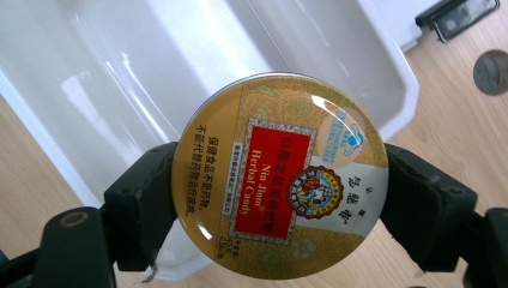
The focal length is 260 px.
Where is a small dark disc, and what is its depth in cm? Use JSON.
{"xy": [490, 72], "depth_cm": 27.4}
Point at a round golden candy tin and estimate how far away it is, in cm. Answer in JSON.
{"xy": [279, 175], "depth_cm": 7.9}
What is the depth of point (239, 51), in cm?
25.2
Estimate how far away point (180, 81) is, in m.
0.25
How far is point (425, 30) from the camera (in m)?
0.23
